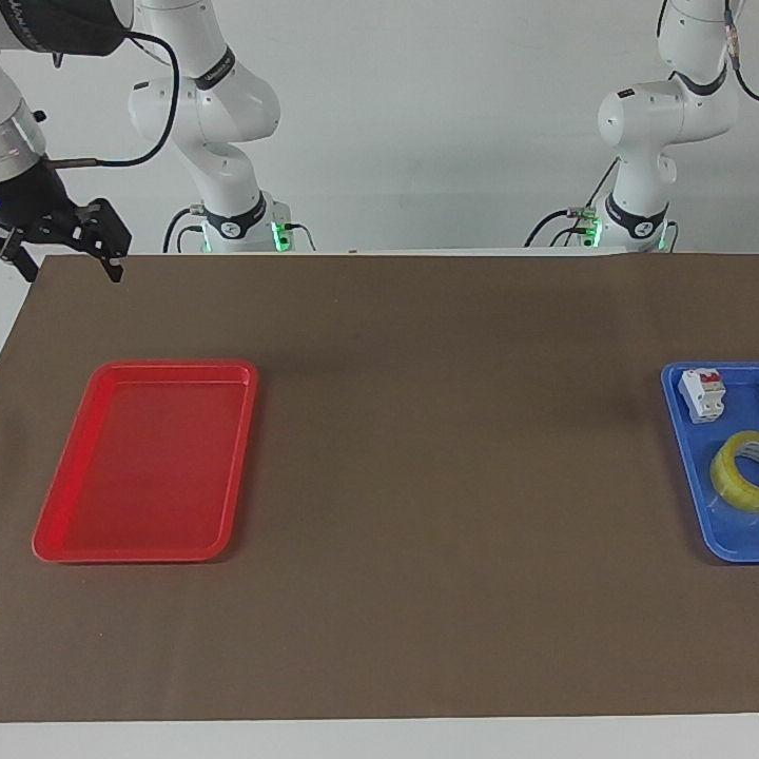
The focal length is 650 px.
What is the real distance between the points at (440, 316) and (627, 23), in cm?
91.6
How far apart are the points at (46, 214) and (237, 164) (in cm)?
64.9
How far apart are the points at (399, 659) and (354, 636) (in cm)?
6.5
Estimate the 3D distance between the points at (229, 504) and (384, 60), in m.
1.152
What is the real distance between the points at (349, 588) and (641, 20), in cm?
141.6
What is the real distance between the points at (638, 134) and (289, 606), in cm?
94.3
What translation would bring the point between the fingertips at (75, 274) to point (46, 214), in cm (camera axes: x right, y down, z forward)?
3.6, -3.8, -11.1
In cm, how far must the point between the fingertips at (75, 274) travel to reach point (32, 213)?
13.0
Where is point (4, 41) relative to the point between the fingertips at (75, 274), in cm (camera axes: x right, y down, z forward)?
4.5, -16.2, -18.2
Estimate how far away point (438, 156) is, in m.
1.790
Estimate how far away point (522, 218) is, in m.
1.965
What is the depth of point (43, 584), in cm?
86.3
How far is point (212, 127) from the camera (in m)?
1.101
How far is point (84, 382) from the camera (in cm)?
104.7
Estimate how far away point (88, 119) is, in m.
1.655
